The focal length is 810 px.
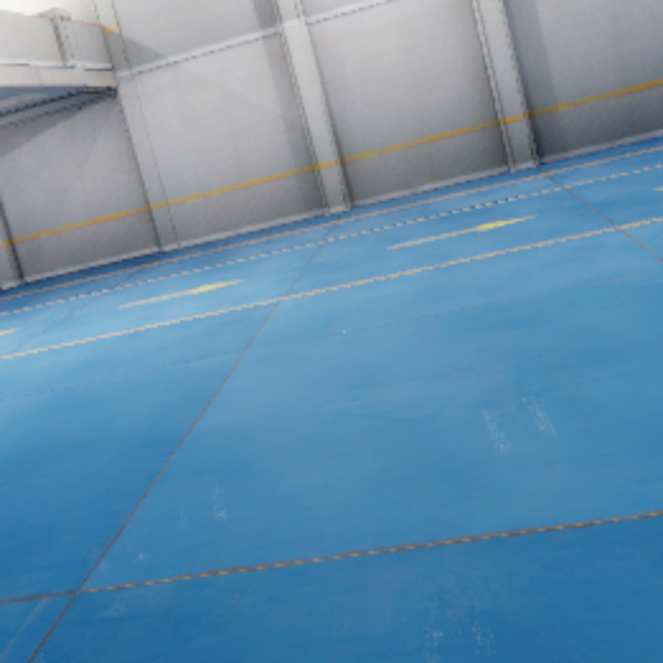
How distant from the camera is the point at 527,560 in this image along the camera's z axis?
12.3 ft

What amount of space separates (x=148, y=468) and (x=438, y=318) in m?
3.11

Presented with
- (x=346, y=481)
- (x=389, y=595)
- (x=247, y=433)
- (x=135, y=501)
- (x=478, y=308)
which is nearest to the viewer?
(x=389, y=595)

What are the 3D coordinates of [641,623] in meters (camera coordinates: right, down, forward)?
(1.11, 1.03, 3.23)

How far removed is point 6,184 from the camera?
1828 centimetres

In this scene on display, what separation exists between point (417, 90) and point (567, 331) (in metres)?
11.2

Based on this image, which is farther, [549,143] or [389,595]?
[549,143]

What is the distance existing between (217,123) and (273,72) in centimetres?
165

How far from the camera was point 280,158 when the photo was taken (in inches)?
677

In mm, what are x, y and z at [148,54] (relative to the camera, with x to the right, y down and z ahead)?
(-4012, -6086, 16836)

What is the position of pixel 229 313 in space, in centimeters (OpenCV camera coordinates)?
(-128, -27, 1003)

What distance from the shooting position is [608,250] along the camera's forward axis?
337 inches

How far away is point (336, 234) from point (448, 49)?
5.07 metres

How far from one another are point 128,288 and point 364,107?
20.8 feet

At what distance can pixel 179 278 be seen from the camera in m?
13.8

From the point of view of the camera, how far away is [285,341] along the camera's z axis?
814 centimetres

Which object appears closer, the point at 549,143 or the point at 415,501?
the point at 415,501

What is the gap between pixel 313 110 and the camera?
16582mm

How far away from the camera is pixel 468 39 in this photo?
52.6 feet

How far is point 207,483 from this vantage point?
5.30 metres

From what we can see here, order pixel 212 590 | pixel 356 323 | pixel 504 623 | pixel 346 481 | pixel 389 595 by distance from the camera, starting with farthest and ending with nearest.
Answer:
pixel 356 323, pixel 346 481, pixel 212 590, pixel 389 595, pixel 504 623

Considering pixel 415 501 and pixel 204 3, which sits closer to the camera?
pixel 415 501

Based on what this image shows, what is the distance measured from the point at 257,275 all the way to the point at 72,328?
282 centimetres
